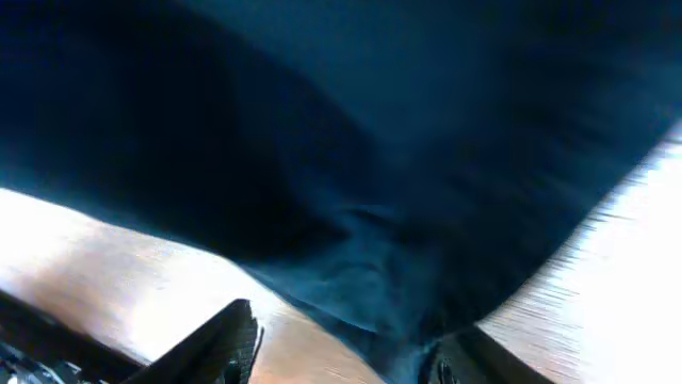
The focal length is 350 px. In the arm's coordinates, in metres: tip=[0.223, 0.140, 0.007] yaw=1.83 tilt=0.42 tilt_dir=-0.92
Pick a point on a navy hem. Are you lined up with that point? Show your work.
Navy hem: pixel (373, 268)
Where the gripper would land: (360, 272)
Error right in the picture ≈ 0.004 m
Error up in the picture ≈ 0.003 m
Picture right, in the arm's axes = (cos(yaw), sin(yaw)) = (cos(1.83), sin(1.83)) = (-0.256, 0.967)
Picture up, in the arm's axes = (-sin(yaw), cos(yaw)) = (-0.967, -0.256)
Move = error right * picture right + error up * picture up = 0.004 * (-0.256, 0.967) + 0.003 * (-0.967, -0.256) = (-0.004, 0.003) m
Goal = tip + move = (0.223, 0.140) + (-0.004, 0.003) = (0.219, 0.143) m
Distance to move = sqrt((-0.004)^2 + 0.003^2) = 0.005 m
Lined up (within 0.02 m)? 0.005 < 0.02, so yes
